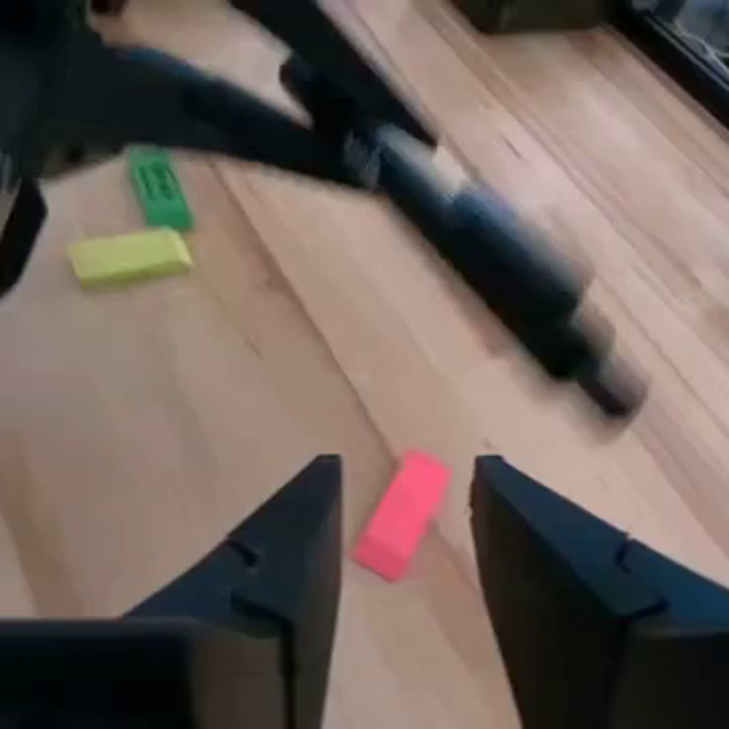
Prompt: how far is the hand from the pink eraser at (x=408, y=505) at the finger tips
I need it in cm. Leave out the unit.
Response: 14.3

Prompt: Along the approach vector, what's the offset from the TCP to the yellow eraser at (x=146, y=254) (cm)? Leave out the unit.
Response: 19.0

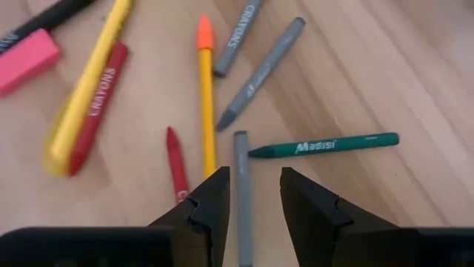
Prompt: how far is the hand from the yellow pencil at (x=204, y=30) at the finger tips
I need it in cm. Leave out the unit.
Response: 9.8

Prompt: Along the approach vector, what's the offset from the TCP to the red crayon at (x=111, y=73) (cm)? Leave out the unit.
Response: 5.8

